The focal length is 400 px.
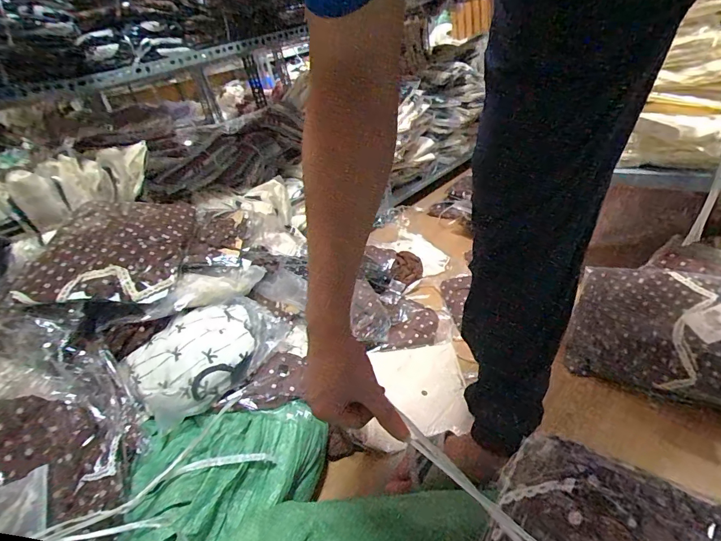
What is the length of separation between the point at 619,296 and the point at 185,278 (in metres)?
0.830

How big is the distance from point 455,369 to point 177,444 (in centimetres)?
54.2

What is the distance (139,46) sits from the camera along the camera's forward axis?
3.010 ft

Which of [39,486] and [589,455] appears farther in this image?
[39,486]

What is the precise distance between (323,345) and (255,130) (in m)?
1.329

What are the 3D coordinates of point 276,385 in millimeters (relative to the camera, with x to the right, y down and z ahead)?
(-137, 188, 654)

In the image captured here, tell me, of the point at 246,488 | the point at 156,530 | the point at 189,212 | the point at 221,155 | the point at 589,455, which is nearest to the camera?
the point at 589,455

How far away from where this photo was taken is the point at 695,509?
0.344m

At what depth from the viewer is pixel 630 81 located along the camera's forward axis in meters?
0.420

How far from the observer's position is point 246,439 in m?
0.591

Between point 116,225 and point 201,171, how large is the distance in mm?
644

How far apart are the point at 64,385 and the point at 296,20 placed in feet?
3.597

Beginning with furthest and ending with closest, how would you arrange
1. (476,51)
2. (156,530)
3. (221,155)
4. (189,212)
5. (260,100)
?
1. (476,51)
2. (260,100)
3. (221,155)
4. (189,212)
5. (156,530)

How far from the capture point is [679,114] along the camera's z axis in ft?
2.264

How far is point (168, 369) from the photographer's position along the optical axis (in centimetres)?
61.3

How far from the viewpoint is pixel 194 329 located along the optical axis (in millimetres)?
653

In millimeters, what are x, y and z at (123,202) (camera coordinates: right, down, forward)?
(-537, -154, 904)

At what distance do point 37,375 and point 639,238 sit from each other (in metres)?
1.387

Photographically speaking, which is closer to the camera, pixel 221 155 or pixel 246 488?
pixel 246 488

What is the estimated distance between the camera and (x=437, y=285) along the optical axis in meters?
1.154

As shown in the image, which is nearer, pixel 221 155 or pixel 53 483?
pixel 53 483

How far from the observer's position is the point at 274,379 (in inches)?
26.18

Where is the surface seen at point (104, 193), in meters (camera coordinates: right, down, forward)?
(-0.578, -0.173, 0.901)
